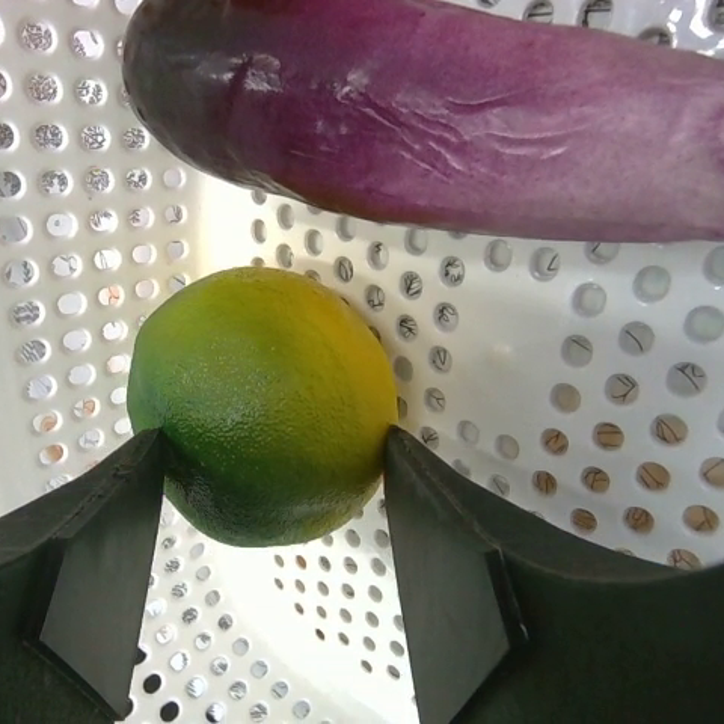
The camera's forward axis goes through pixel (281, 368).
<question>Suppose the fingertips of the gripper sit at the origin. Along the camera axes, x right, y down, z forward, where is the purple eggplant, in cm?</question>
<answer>(2.9, -6.1, -5.3)</answer>
